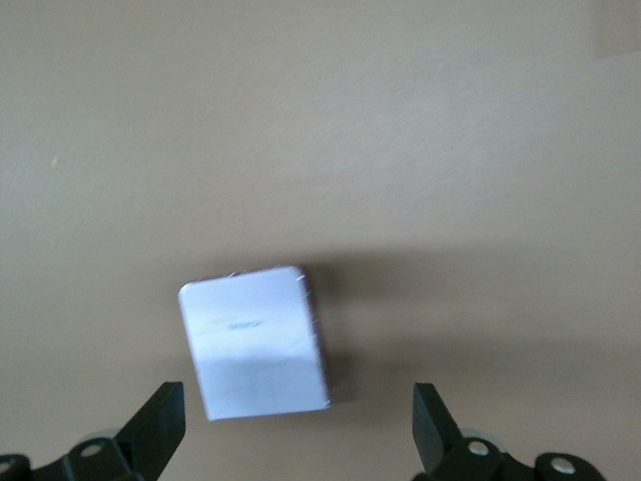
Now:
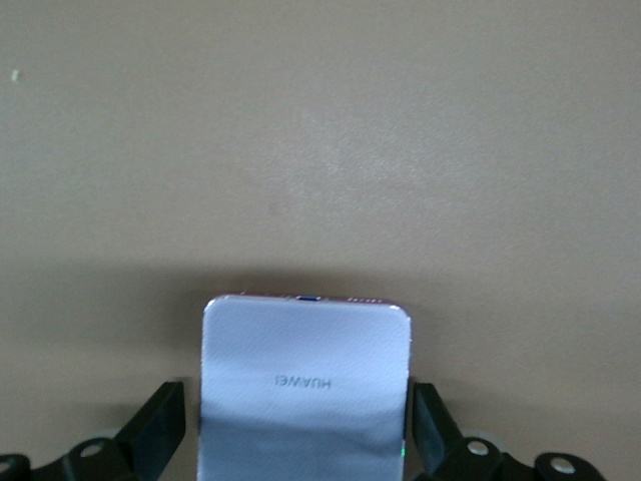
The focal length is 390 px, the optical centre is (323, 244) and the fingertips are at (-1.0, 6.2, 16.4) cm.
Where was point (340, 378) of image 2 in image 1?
[265, 318]
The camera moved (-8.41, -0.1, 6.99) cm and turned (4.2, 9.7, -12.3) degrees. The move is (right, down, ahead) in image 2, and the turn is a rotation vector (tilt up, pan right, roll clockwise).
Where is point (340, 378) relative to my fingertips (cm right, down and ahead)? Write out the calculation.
Same point in image 1: (265, 318)
Lens distortion: small
Corrected for the turn = (265, 318) rotated by (-4.2, -9.7, 12.3) degrees = (175, 330)
Shift in x = 175 - 340 = -165 px
Pixels from centre = 175 - 323 = -148 px
Depth = (focal length * move right - pixels from centre * move ahead) / shift = (390 * (-8.41) - (-148) * 6.99) / (-165) = (-3279.9 - (-1034.52)) / (-165) = -2245.38 / (-165) = 13.6 cm
Right of the camera = (x - centre x) * depth / focal length = (340 - 323) * 13.6 / 390 = 0.6 cm
Down from the camera = (y - centre y) * depth / focal length = (378 - 244) * 13.6 / 390 = 4.7 cm
Offset = (right, down, depth) - fingertips = (0.6, 4.7, 13.6) - (-1.0, 6.2, 16.4) = (1.6, -1.5, -2.8) cm
Between the fingers? maybe
